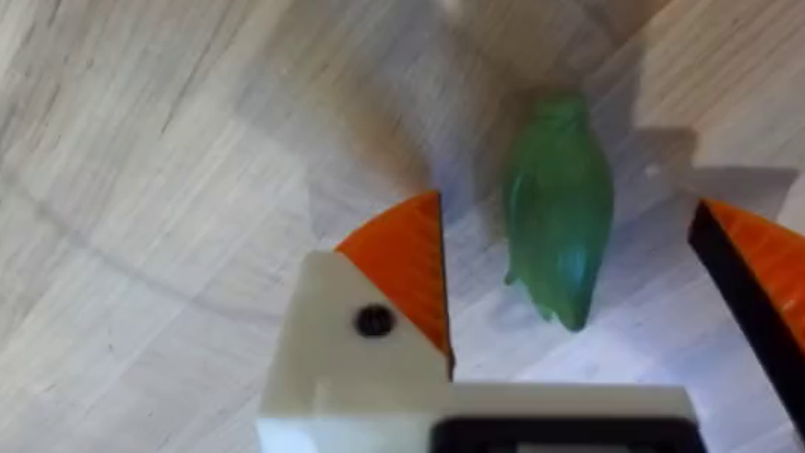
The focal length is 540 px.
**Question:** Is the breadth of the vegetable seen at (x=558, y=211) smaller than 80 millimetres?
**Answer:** yes

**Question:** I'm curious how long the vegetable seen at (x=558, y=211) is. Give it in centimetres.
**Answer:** Looks like 8.7 centimetres.

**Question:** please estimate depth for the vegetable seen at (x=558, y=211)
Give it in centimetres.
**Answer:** I'd estimate 18.0 centimetres.

